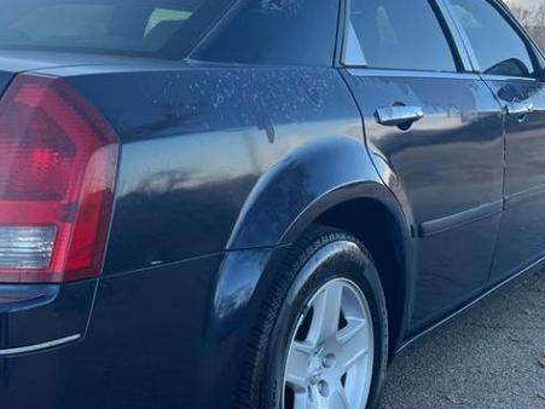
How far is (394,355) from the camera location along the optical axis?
288 cm

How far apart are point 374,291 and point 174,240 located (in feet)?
2.99

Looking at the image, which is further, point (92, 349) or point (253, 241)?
point (253, 241)

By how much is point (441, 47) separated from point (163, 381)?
6.57ft

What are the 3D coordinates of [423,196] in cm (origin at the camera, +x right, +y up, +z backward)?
(47, 2, -287)

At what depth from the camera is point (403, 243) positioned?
2739mm

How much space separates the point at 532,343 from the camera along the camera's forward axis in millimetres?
3980

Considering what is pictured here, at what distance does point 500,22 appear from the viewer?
4188mm

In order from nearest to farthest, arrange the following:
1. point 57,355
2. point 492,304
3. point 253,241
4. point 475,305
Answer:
1. point 57,355
2. point 253,241
3. point 475,305
4. point 492,304

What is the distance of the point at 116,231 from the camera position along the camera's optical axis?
5.60 feet

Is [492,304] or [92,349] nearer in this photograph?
[92,349]

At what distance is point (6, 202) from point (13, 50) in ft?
2.50

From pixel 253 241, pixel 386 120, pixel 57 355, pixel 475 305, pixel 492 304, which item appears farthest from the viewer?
pixel 492 304

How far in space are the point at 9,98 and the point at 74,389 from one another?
584 millimetres

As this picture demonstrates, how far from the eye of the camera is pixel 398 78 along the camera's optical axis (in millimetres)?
2870

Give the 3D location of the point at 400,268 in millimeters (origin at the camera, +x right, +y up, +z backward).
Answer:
(388, -196, -2773)

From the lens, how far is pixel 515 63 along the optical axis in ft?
13.4

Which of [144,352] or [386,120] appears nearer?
[144,352]

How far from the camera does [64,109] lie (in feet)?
5.54

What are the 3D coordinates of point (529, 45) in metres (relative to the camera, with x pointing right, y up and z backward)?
(1.21, 0.75, -4.38)

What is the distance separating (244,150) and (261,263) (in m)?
0.26

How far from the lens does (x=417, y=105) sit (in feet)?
9.45

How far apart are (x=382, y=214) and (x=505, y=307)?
6.86 feet
